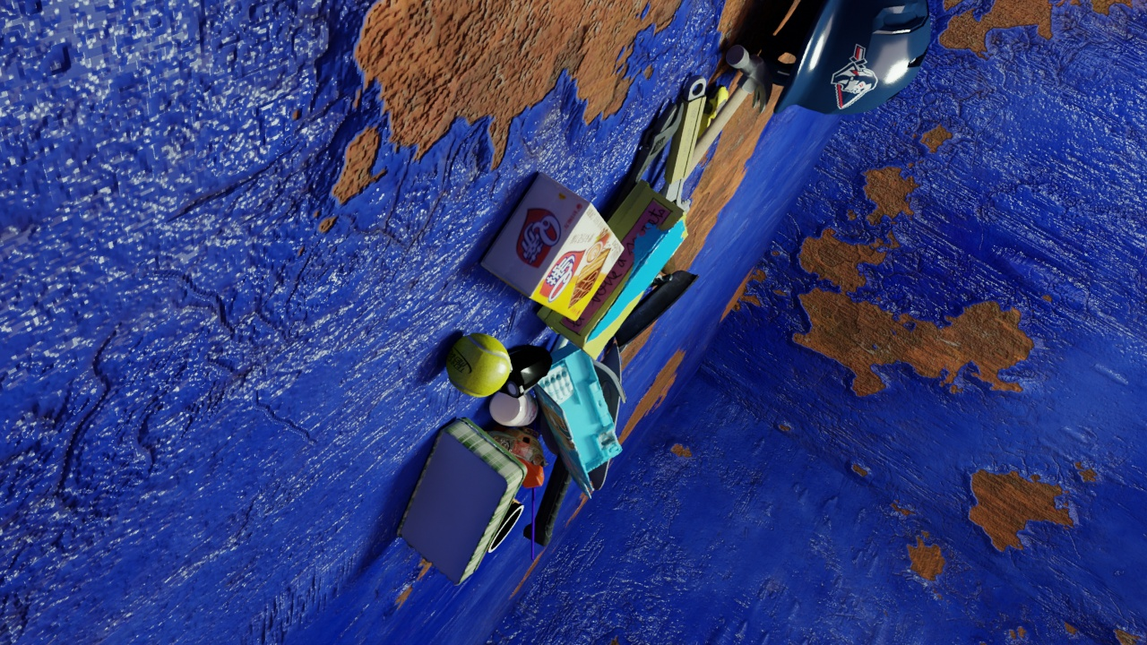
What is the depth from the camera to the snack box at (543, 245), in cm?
88.2
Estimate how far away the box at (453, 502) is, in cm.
103.1
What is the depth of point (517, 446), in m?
1.149
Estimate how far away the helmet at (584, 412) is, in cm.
141.4
